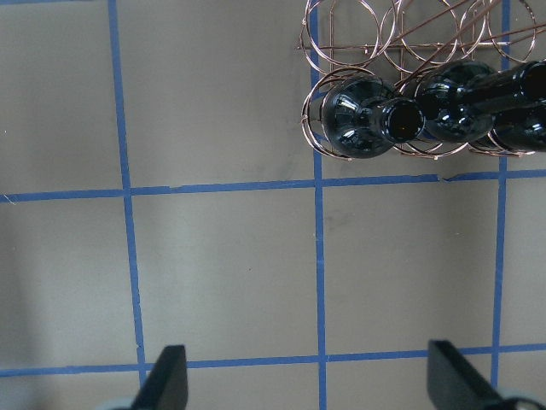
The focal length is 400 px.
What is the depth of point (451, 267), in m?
0.526
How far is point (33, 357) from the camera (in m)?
0.536
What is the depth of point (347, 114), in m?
0.329
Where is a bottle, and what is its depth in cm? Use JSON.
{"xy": [459, 96], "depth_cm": 32.3}
